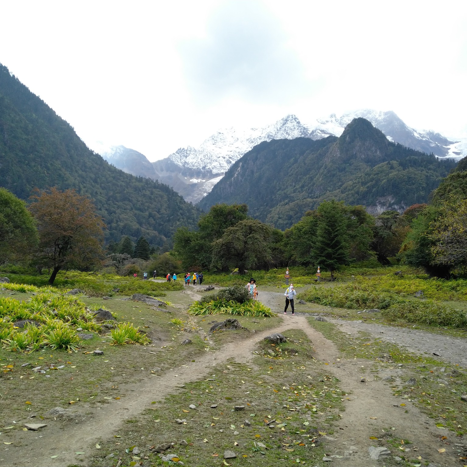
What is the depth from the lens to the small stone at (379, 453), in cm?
479.3
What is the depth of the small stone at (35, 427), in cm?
467.6
